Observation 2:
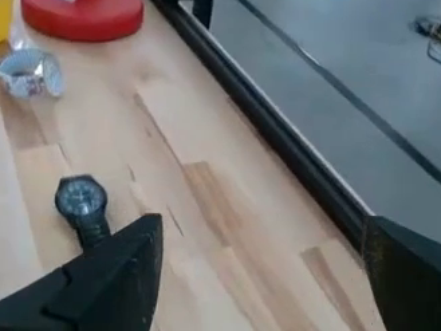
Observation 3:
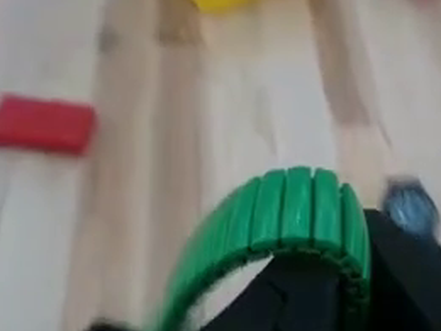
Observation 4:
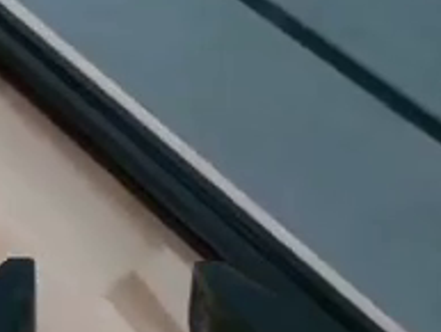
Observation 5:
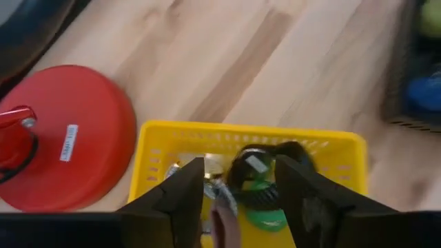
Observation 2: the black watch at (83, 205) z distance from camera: 318 mm
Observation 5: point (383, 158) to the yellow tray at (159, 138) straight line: 188 mm
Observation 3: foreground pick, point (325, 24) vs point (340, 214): Point (340, 214)
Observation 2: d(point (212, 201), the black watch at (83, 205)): 104 mm
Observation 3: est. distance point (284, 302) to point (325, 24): 429 mm
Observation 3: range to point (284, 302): 68 mm
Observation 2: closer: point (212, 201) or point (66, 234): Point (66, 234)
